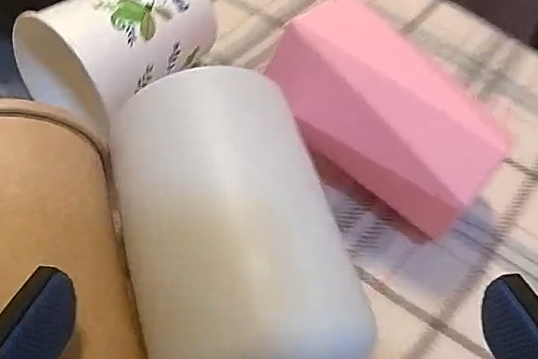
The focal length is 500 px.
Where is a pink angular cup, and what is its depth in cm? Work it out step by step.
Pixel: (378, 112)
Edge pixels: (282, 33), (481, 191)
Apparent size = √((481 - 282)² + (191 - 33)²) = 254 px
Real size ≈ 9.7 cm
Depth = focal length · real size / apparent size = 500 · 9.7 / 254 = 19.1 cm
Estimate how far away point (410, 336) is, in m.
0.177
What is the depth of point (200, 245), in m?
0.129
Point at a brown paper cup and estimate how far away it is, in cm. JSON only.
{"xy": [12, 235], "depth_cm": 11.9}
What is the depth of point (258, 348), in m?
0.114
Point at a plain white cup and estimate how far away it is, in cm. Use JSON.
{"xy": [235, 243], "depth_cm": 12.9}
